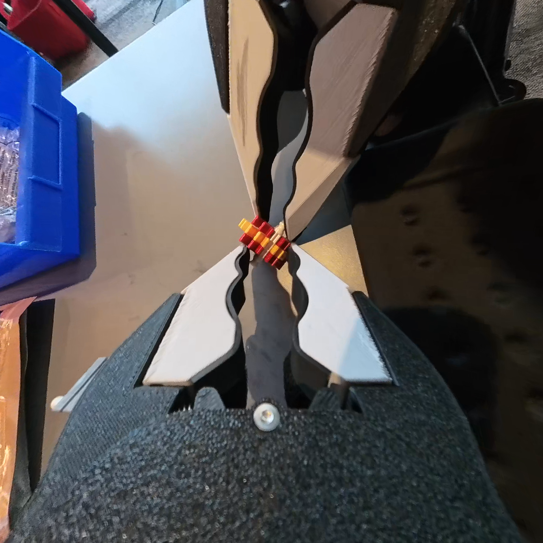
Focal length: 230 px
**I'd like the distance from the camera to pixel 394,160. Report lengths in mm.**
Pixel 394,160 sits about 122 mm away.

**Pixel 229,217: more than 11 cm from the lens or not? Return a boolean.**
true

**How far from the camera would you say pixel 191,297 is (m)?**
Pixel 191,297 sits about 0.09 m away.

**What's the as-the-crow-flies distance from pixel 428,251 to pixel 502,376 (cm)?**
6 cm or so.

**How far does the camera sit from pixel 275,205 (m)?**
About 0.16 m from the camera.

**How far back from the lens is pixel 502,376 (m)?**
It's about 0.09 m away.

